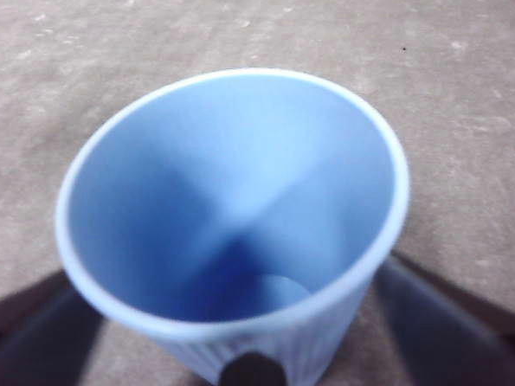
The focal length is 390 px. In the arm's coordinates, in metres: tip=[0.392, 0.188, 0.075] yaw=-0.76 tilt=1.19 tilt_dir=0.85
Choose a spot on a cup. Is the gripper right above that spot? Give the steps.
Cup: pixel (231, 204)
Where the gripper would land: (255, 319)
Gap right in the image ≈ -0.005 m
Gap up in the image ≈ 0.020 m
Image right, in the arm's axes = (cos(yaw), sin(yaw)) = (cos(-0.76), sin(-0.76)) = (0.725, -0.689)
Image up, in the arm's axes = (-sin(yaw), cos(yaw)) = (0.689, 0.725)
Move = gap right · image right + gap up · image up = -0.005 · (0.725, -0.689) + 0.020 · (0.689, 0.725) = (0.010, 0.018) m
Target = tip + move = (0.392, 0.188) + (0.010, 0.018) = (0.402, 0.206) m
Distance to move = √(0.010² + 0.018²) = 0.021 m
Lined up (within 0.02 m)? 0.021 ≥ 0.02, so no
